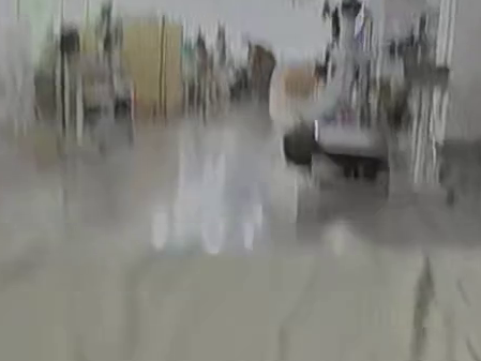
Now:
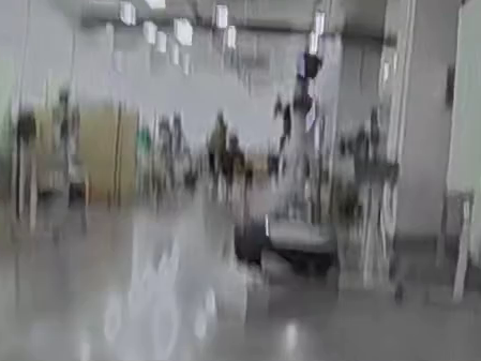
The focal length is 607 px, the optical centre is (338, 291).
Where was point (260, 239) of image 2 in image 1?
[310, 142]
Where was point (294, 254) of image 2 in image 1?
[343, 157]
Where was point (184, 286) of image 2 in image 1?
[232, 194]
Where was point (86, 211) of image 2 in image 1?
[132, 124]
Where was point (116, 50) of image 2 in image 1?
out of view
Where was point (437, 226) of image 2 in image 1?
out of view
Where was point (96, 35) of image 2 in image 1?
out of view
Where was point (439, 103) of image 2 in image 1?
out of view
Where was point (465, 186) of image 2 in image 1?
out of view
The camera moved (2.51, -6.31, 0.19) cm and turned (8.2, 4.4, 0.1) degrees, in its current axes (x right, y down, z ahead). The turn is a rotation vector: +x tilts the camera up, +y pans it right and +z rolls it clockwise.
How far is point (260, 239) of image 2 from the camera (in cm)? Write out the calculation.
Same point in image 1: (310, 142)
Lens distortion: small
Corrected for the turn = (310, 142) rotated by (-8.2, -4.4, -0.1) degrees = (264, 231)
Disparity in y = 231 - 239 = -8 px, too small to triangulate
Depth ≈ 403.2 cm
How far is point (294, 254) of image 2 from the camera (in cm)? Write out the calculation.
Same point in image 1: (343, 157)
Lens distortion: small
Corrected for the turn = (343, 157) rotated by (-8.2, -4.4, -0.1) degrees = (296, 246)
Disparity in y = 246 - 254 = -8 px, too small to triangulate
Depth ≈ 405.1 cm
